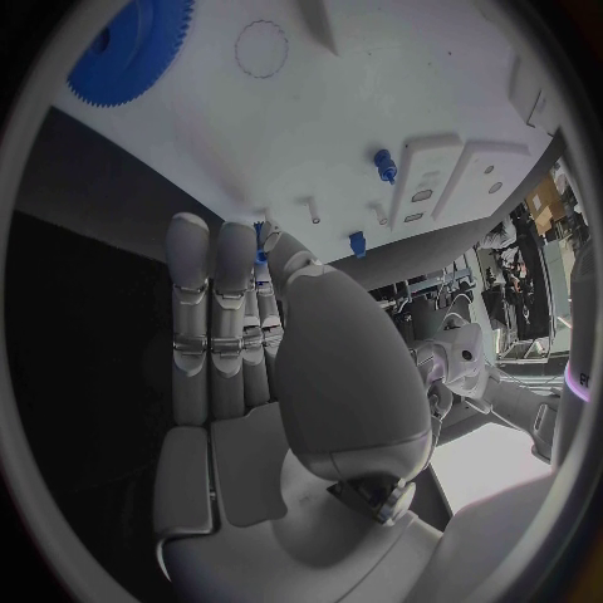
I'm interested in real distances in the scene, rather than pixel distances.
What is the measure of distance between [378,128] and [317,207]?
8.0 cm

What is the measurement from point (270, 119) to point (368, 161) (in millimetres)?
77

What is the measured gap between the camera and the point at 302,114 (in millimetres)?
72

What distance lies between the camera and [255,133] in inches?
3.03

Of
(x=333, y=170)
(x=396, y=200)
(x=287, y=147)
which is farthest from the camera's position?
(x=396, y=200)

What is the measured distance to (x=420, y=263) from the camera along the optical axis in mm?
386

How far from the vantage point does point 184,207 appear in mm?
114

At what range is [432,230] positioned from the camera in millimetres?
214

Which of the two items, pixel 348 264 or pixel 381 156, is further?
pixel 348 264

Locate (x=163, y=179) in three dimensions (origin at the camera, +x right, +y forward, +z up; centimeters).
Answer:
(-9.2, 8.3, 6.8)

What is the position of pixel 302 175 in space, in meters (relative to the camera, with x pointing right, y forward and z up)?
(0.004, 0.112, 0.075)

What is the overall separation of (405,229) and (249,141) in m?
0.215

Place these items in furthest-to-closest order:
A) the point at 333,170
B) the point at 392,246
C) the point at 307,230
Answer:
the point at 392,246 → the point at 307,230 → the point at 333,170

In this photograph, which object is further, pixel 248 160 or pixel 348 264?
pixel 348 264

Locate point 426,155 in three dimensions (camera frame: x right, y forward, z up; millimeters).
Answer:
(97, 86, 88)

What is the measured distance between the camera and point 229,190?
0.360 ft

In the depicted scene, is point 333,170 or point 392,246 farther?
point 392,246

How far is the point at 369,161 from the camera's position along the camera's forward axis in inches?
4.13

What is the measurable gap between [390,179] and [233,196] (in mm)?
118

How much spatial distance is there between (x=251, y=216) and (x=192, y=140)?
0.078 meters

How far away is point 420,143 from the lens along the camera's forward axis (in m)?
0.083

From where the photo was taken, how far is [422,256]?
1.112 feet

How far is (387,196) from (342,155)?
0.073m
